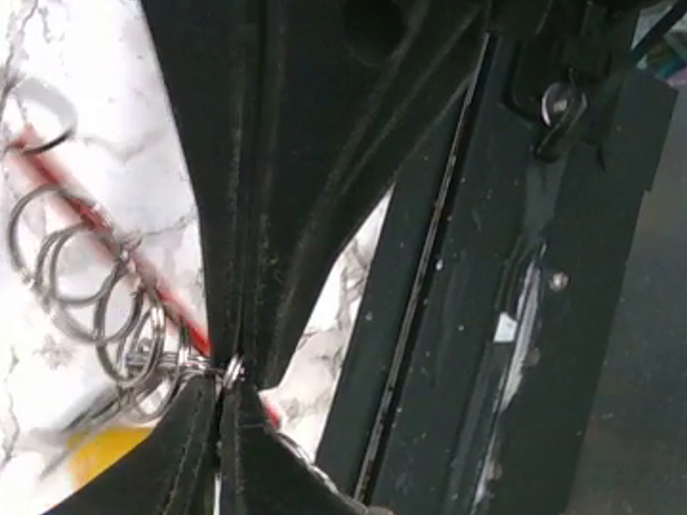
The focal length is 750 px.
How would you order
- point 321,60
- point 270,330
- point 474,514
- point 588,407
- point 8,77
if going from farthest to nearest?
point 588,407 → point 474,514 → point 8,77 → point 270,330 → point 321,60

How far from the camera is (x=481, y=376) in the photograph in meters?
0.425

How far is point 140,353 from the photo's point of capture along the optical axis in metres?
0.345

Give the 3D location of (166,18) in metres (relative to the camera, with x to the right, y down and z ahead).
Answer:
(-0.023, -0.032, 0.098)

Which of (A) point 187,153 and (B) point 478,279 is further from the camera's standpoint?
(B) point 478,279

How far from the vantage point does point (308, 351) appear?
0.382 metres

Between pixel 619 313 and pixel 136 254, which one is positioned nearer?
pixel 136 254

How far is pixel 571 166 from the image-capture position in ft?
1.474

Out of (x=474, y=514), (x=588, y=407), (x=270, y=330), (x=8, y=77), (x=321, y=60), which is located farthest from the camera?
(x=588, y=407)

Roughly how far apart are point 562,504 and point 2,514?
0.308m

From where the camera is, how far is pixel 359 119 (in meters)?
0.102

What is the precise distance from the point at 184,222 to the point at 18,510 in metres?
0.154

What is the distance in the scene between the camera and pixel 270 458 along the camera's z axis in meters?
0.099

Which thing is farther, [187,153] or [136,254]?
[136,254]

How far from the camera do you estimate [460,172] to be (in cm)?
42.4

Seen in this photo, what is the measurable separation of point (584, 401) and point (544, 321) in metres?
0.056

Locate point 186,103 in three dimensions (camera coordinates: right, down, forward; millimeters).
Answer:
(-23, -22, 108)

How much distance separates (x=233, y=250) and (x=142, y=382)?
24.3 cm

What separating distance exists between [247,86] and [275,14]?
12 millimetres

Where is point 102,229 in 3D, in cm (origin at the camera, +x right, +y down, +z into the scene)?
(-11.3, -1.3, 33.9)

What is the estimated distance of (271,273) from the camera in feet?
0.408

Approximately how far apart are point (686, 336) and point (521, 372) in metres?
0.123

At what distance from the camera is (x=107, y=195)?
1.117ft
